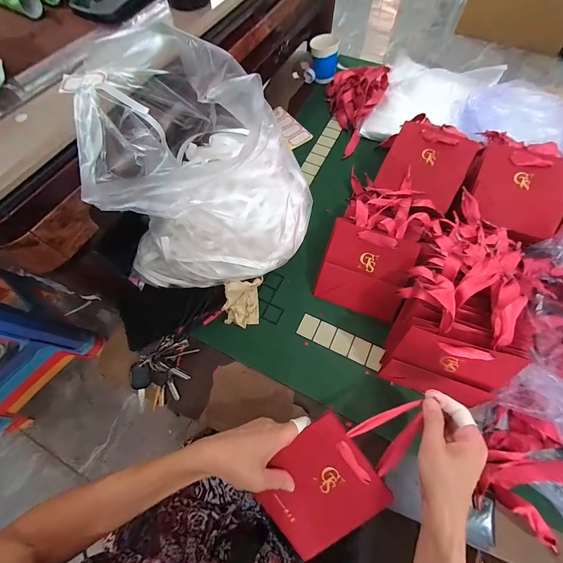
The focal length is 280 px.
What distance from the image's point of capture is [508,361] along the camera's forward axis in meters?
0.35

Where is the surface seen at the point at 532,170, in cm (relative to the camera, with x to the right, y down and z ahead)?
(42.9, -19.0, 48.5)

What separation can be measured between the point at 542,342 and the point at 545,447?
5.68 inches

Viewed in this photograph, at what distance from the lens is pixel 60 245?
0.36 meters

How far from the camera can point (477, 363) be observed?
37.0 centimetres

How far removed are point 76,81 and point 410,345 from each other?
0.54m

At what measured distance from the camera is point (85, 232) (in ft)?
1.25

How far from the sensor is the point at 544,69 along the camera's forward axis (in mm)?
1527

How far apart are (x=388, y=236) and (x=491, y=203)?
20.4 centimetres

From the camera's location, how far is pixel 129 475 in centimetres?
31.6

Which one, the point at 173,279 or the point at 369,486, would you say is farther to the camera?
the point at 173,279

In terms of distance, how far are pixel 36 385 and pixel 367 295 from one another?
980 mm

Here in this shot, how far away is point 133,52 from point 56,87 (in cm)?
10.2

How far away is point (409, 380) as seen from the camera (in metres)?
0.42

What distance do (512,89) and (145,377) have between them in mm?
905

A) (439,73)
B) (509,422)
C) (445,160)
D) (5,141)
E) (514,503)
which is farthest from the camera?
(439,73)

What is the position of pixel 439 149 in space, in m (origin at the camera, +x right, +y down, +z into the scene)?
(0.288, -0.240, 0.516)

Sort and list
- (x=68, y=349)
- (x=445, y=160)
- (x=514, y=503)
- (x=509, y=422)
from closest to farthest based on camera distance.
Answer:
(x=514, y=503) → (x=509, y=422) → (x=445, y=160) → (x=68, y=349)

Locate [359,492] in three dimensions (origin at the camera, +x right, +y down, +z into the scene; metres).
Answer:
(0.096, 0.258, 0.346)

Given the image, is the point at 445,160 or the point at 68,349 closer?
the point at 445,160

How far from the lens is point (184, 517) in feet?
1.42

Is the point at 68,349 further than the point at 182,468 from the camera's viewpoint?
Yes

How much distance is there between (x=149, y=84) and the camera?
1.230ft
